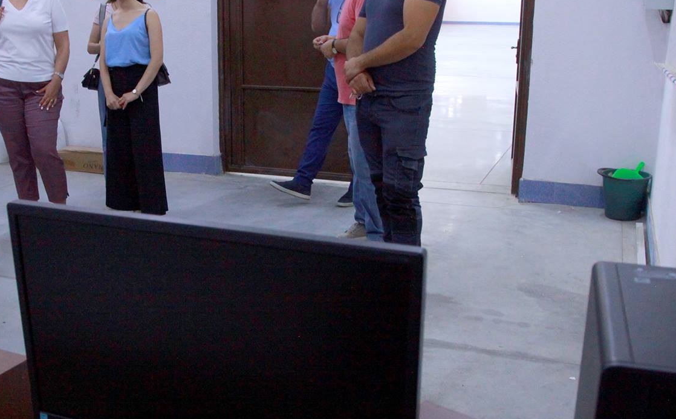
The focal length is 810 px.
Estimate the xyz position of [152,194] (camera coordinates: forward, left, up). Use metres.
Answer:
(3.69, 0.87, 0.07)

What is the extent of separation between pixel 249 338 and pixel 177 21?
15.2 ft

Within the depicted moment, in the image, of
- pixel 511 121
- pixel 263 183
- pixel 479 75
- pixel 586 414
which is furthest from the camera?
pixel 479 75

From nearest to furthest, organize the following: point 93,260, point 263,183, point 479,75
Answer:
point 93,260 < point 263,183 < point 479,75

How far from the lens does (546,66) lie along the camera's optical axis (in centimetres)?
464

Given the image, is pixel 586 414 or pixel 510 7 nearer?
pixel 586 414

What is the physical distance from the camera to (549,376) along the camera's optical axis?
8.77ft

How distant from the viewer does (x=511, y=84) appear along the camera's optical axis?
10.8m

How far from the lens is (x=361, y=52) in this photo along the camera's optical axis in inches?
128

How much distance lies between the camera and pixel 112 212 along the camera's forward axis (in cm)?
98

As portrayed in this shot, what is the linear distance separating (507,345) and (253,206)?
212cm

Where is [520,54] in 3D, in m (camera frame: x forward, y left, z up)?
(4.78, -1.04, 0.89)

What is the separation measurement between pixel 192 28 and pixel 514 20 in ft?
60.8

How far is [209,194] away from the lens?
4931 millimetres

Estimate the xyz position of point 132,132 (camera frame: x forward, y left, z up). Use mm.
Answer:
(3645, 950, 357)

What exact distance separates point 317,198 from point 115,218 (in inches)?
153

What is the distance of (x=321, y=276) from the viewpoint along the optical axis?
90 cm

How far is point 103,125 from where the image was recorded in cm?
387

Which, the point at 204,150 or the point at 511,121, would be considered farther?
the point at 511,121

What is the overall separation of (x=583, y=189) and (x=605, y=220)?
1.05ft

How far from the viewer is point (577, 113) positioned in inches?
183

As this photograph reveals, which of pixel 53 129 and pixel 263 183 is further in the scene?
pixel 263 183

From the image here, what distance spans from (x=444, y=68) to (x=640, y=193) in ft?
27.7
